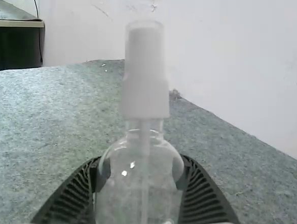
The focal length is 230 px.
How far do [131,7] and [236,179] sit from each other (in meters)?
0.48

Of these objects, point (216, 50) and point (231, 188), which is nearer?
point (231, 188)

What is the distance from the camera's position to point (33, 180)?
264 mm

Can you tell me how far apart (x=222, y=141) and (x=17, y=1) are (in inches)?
45.65

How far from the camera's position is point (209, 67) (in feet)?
1.57

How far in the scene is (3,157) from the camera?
285 mm

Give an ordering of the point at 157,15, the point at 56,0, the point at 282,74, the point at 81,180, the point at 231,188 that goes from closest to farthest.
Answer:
the point at 81,180
the point at 231,188
the point at 282,74
the point at 157,15
the point at 56,0

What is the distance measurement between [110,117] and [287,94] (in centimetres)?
30.7

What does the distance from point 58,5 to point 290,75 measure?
2.563 ft

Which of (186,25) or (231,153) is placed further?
(186,25)

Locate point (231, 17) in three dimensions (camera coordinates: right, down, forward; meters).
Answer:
(0.156, -0.177, 0.432)

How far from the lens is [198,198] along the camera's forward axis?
0.09 metres

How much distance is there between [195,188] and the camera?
9.8 cm

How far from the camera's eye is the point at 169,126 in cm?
39.6

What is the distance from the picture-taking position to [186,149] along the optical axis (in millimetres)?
348

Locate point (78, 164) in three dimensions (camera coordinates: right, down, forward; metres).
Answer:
(-0.089, 0.067, 0.291)

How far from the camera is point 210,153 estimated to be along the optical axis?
35.1 cm

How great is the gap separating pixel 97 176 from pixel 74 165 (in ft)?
0.64

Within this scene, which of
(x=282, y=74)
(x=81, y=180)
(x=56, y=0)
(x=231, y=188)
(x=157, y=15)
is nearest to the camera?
(x=81, y=180)

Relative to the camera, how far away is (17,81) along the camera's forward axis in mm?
443

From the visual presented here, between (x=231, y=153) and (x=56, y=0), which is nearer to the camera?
(x=231, y=153)

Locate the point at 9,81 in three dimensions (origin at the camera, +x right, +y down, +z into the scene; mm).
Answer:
(-264, -58, 439)

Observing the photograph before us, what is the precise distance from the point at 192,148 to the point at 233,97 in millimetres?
162
